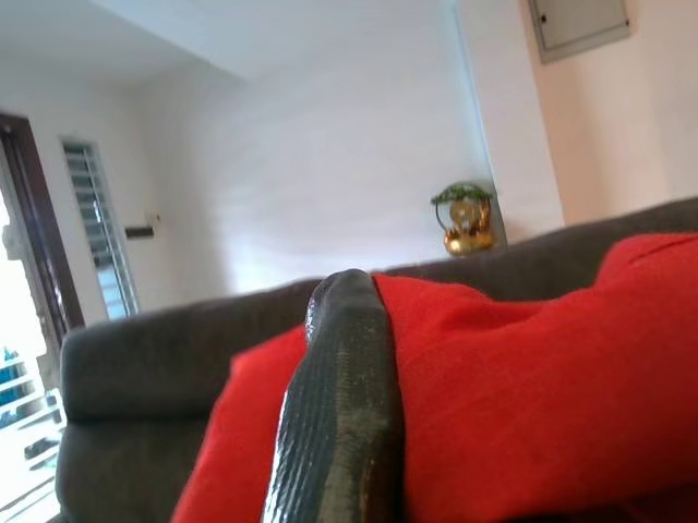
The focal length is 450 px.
- lens-to-surface at (x=366, y=324) distance: 67 mm.
- depth at the surface at (x=375, y=331): 65 mm.
- the surface at (x=283, y=432) camera distance: 60 mm.
- the surface at (x=399, y=406) camera distance: 57 mm.
- the surface at (x=71, y=409) / the surface at (x=283, y=432) distance: 1120 mm.
- the surface at (x=71, y=409) depth estimate: 958 mm.
- camera range to the surface at (x=207, y=317): 858 mm.
